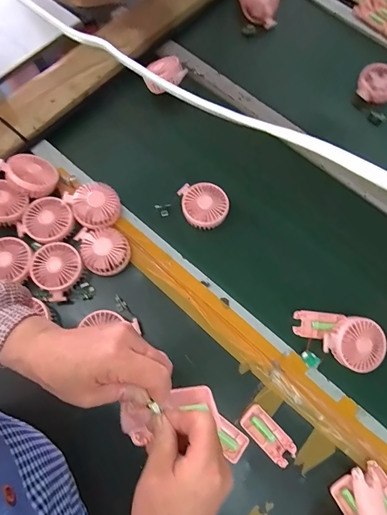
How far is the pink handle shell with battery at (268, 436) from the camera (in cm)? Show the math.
Endpoints: (248, 408), (294, 458)
Real span: about 11.3 cm
Span in pixels = sqrt((294 - 248)^2 + (458 - 408)^2) = 68 px
Focal length: about 340 px
Depth = focal length * real span / span in pixels = 340 * 11.3 / 68 = 56.5 cm
